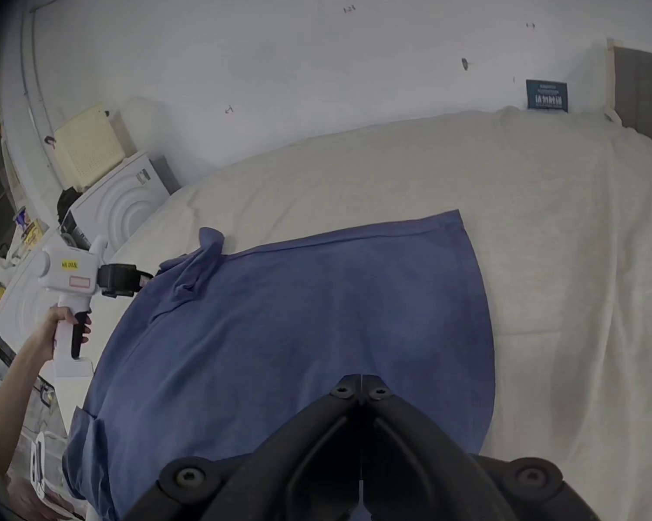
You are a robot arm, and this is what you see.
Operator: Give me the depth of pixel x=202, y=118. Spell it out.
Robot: forty-one inches
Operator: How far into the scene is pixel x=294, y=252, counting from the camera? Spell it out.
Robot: twelve inches
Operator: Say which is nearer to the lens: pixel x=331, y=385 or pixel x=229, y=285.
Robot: pixel x=331, y=385
